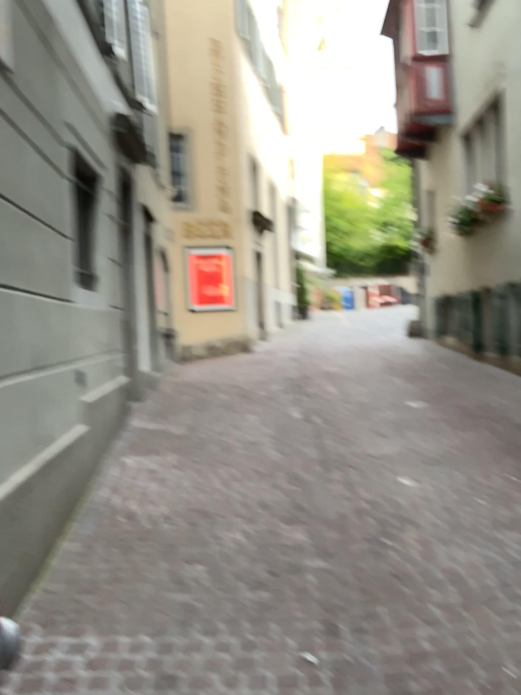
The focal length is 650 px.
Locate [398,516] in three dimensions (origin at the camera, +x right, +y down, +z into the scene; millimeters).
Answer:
(813, 994, 3791)

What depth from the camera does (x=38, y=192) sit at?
3524 millimetres

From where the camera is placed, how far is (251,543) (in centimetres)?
349

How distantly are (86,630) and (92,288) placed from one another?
284 cm

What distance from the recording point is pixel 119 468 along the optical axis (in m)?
4.87

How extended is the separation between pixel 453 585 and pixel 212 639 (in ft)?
3.68

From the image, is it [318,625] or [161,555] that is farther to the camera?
[161,555]

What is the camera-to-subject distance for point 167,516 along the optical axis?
3911mm

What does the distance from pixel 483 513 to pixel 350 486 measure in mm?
938

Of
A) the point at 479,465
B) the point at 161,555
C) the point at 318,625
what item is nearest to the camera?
the point at 318,625

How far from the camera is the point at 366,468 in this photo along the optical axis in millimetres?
4747

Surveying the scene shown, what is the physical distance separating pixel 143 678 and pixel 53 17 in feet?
12.6

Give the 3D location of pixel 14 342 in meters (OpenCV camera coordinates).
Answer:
(-1.13, -0.02, 2.99)

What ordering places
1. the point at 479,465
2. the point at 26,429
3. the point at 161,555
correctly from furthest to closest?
the point at 479,465 → the point at 161,555 → the point at 26,429

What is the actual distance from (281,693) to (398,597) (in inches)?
33.1

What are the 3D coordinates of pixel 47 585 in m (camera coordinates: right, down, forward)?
(-0.99, 1.11, 3.02)

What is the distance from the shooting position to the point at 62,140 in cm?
414

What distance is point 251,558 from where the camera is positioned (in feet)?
10.8

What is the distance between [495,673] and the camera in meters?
2.24

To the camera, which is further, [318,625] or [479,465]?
[479,465]

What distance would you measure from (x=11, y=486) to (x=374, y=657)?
5.32 ft

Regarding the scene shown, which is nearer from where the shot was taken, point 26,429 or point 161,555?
point 26,429

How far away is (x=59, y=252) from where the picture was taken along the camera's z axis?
3.95 meters
